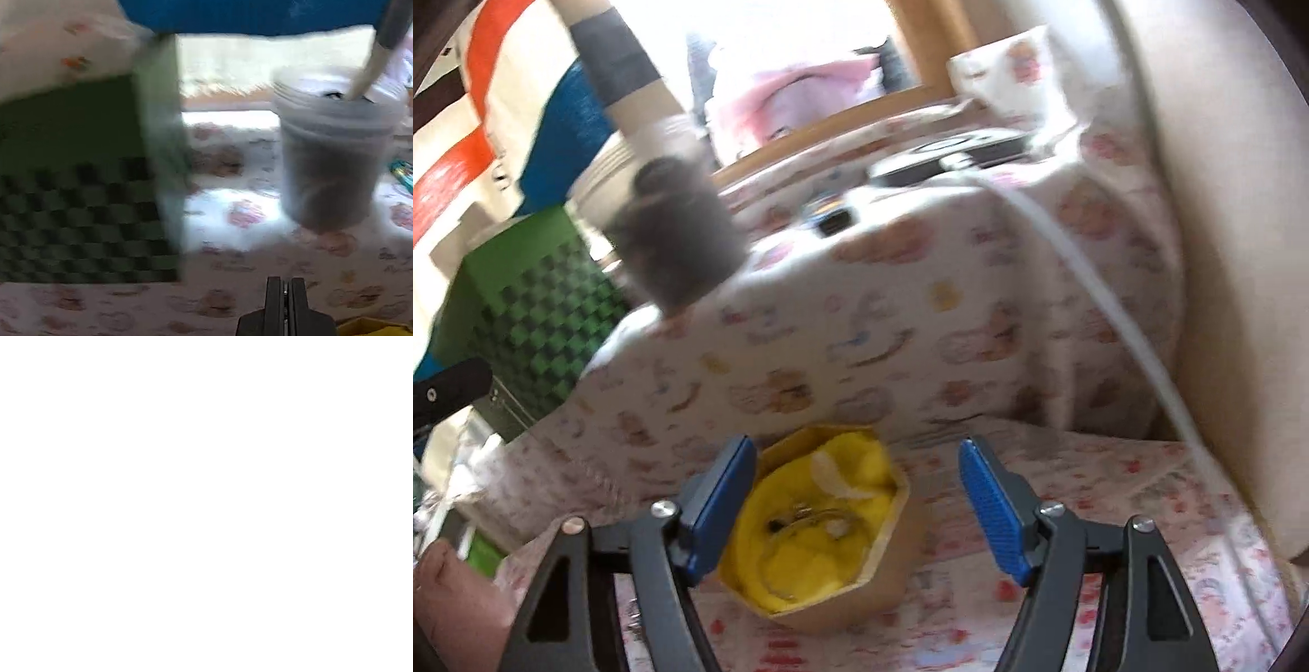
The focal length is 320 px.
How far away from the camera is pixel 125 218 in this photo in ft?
0.542

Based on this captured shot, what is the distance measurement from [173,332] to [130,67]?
0.765 ft

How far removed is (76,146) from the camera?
0.142 metres

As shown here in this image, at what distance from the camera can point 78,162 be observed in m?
0.147

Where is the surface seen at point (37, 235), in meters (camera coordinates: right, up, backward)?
(-0.108, -0.038, -0.174)

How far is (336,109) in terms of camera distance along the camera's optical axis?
167 mm

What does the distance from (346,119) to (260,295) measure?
14.8cm

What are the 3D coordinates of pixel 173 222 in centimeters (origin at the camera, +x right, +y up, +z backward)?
(-2.0, -3.2, -18.6)

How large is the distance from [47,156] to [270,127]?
20.0cm

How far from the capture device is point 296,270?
217 mm

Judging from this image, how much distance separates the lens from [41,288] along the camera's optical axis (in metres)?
0.235

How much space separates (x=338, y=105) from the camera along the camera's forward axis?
0.165 meters

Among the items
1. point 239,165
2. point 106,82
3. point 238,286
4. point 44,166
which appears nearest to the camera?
point 106,82

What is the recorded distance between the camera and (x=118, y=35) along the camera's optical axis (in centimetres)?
13.8

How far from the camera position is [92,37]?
0.137 meters

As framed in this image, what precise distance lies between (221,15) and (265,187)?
0.481 ft

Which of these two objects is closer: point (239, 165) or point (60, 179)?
point (60, 179)

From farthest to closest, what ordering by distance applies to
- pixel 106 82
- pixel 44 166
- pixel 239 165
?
pixel 239 165
pixel 44 166
pixel 106 82

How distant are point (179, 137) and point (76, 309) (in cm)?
17.6

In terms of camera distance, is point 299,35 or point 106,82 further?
point 299,35

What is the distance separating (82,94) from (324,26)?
0.155 meters

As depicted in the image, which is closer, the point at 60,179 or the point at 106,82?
the point at 106,82

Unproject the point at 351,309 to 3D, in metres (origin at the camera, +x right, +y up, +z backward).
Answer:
(0.127, -0.129, -0.243)
